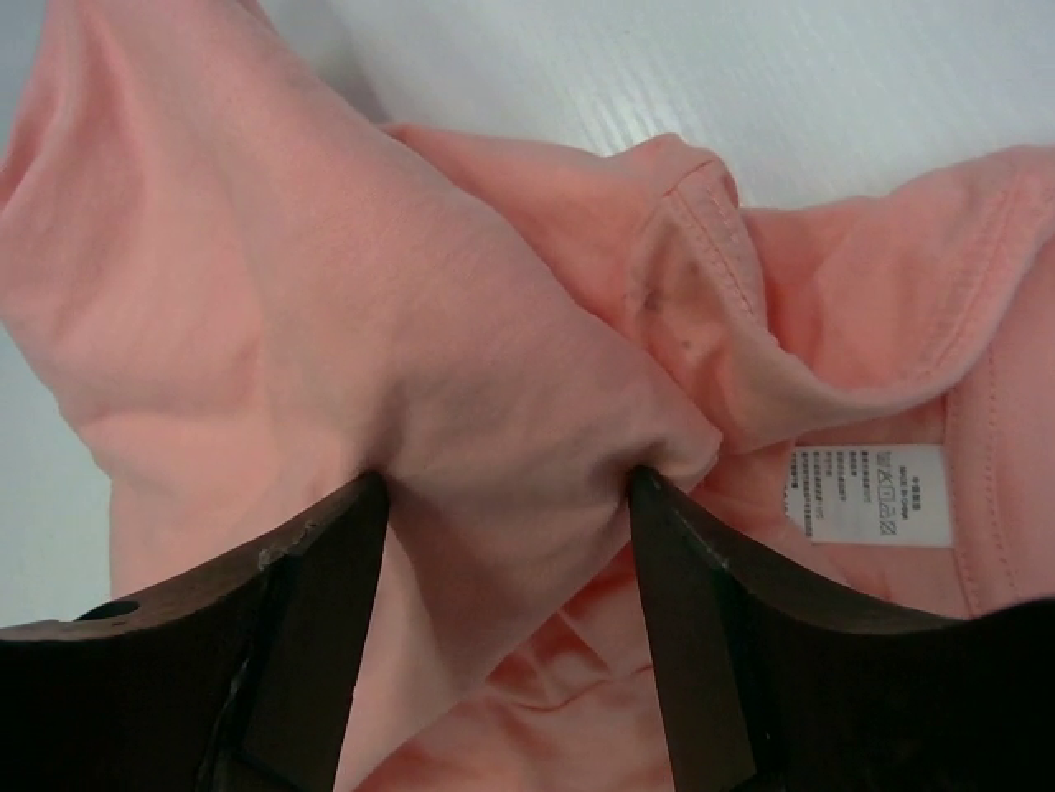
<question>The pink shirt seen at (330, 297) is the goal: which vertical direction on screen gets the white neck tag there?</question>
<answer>up</answer>
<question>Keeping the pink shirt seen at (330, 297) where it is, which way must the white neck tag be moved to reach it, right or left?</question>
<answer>left</answer>
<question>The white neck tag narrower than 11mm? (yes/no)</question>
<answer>no</answer>
